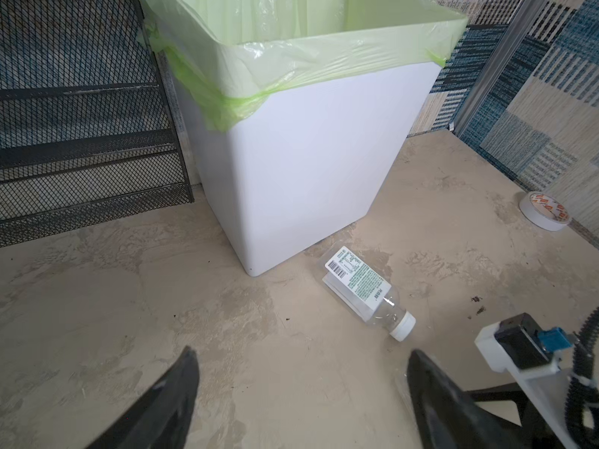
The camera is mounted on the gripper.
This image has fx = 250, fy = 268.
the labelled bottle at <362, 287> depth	37.3 centimetres
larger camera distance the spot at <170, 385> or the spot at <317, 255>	the spot at <317, 255>
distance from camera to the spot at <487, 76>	65.6 centimetres
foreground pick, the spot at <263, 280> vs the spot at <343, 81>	the spot at <343, 81>
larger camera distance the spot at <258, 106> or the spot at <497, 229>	the spot at <497, 229>
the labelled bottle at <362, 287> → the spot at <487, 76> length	67.9 centimetres
